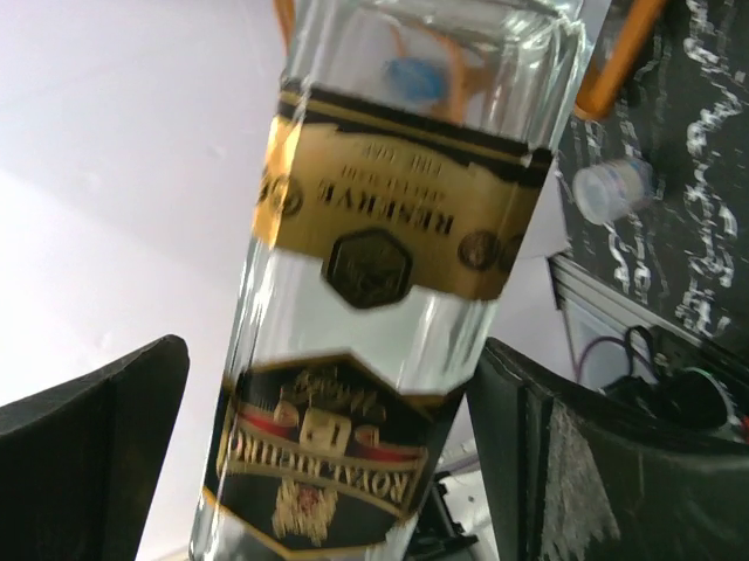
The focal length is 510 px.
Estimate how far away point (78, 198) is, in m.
0.628
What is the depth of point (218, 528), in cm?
17.1
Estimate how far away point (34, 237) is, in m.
0.636
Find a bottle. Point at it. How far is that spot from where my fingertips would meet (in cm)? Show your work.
Where the fingertips would meet: at (326, 346), depth: about 14.9 cm
Bottle: at (430, 84), depth: about 9.4 cm
Forward = object depth - fingertip depth = 9.4 - 14.9 = -5.5 cm
Right of the fingertips: about 2.2 cm
Down from the fingertips: about -5.5 cm
Distance = sqrt(forward^2 + right^2 + down^2) = sqrt((-5.5)^2 + 2.2^2 + (-5.5)^2) = 8.1 cm
